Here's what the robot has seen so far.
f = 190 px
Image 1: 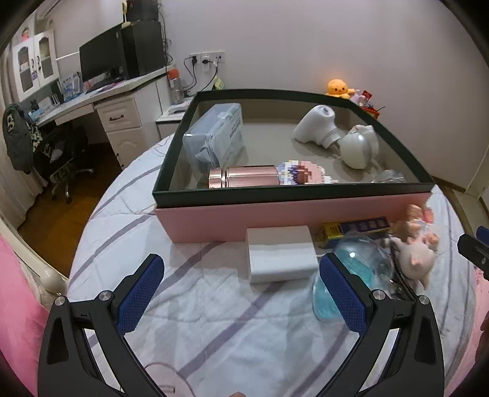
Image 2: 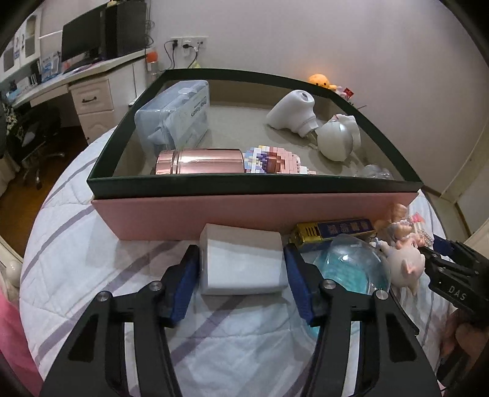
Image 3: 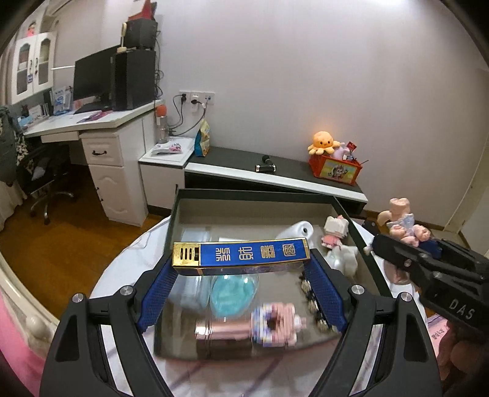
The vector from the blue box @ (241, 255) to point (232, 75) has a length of 1.216 meters.
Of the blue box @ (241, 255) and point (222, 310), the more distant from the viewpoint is point (222, 310).
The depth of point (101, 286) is 0.185 meters.
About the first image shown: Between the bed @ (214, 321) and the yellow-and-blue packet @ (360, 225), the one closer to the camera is the bed.
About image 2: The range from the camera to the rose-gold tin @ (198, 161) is 0.106 meters.
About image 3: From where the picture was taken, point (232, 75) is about 0.997 meters away.
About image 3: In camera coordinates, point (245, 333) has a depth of 0.142 meters.
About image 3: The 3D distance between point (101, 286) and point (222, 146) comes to 1.228 meters.
